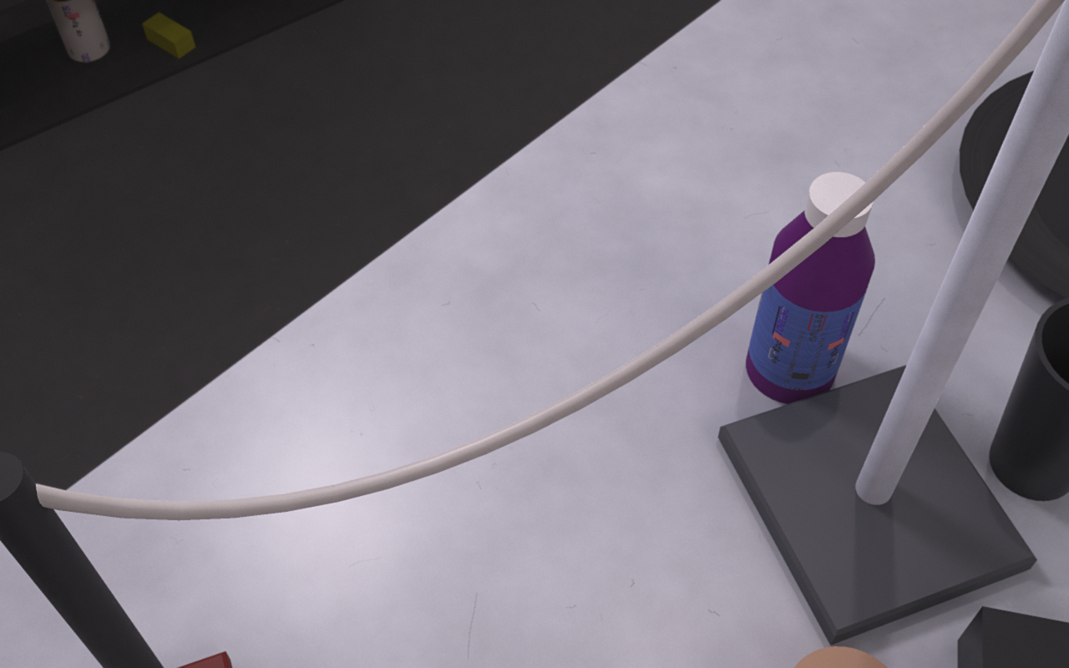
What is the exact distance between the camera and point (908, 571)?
1.943ft

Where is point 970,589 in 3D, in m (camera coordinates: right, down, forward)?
(0.216, 0.127, 0.596)

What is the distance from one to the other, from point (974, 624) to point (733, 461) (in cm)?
14.4

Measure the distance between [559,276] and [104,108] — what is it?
1520mm

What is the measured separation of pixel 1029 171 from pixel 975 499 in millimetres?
249

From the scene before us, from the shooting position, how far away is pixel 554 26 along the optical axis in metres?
2.128

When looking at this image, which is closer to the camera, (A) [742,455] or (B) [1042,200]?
(A) [742,455]

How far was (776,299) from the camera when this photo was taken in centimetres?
61.1

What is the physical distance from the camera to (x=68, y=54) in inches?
81.21

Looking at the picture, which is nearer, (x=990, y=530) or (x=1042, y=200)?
(x=990, y=530)

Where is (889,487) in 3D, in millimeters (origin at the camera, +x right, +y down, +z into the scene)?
(178, 77, 600)

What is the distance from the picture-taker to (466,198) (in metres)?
0.760

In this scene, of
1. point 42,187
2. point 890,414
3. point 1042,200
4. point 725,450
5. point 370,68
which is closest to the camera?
point 890,414

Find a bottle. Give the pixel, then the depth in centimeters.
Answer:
[812, 300], 59.3 centimeters

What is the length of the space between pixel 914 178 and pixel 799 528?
27.8cm

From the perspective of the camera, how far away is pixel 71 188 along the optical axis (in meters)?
1.903

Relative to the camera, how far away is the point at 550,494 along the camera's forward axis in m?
0.635

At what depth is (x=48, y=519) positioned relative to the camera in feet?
1.230
